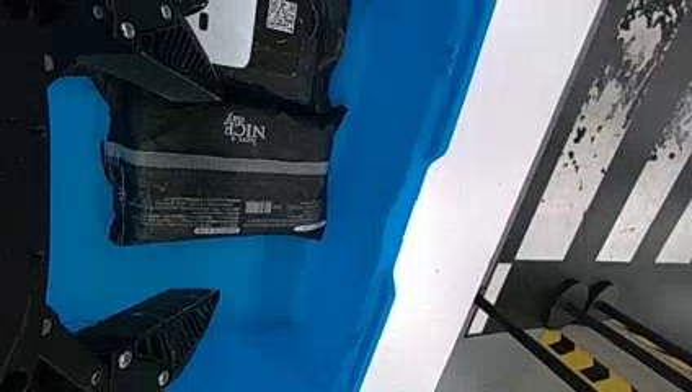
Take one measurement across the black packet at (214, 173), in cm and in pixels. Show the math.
Physical size ≈ 12.4 cm
Edge pixels: (103, 159), (324, 188)
Apparent size = sqrt((324 - 103)^2 + (188 - 159)^2) = 223 px
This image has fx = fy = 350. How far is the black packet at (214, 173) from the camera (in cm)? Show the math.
Depth = focal length * physical size / apparent size = 350 * 12.4 / 223 = 19.5 cm
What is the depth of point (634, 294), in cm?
245.9
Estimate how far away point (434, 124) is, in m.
0.19
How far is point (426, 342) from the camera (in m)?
0.37
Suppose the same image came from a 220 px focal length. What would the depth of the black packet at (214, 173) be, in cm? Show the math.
Depth = focal length * physical size / apparent size = 220 * 12.4 / 223 = 12.2 cm
